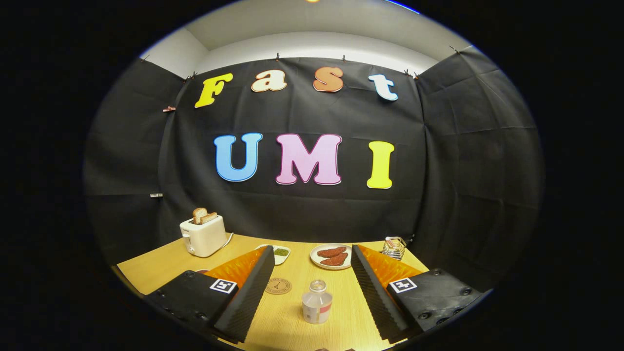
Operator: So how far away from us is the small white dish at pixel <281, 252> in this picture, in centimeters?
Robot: 61 cm
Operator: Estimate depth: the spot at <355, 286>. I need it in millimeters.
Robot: 390 mm
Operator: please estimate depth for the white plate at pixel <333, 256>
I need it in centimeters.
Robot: 59 cm
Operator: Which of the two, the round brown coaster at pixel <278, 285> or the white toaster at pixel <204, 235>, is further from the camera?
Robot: the white toaster
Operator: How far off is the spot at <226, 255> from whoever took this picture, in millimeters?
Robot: 541 mm
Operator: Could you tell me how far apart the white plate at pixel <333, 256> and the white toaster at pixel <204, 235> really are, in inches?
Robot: 21 in
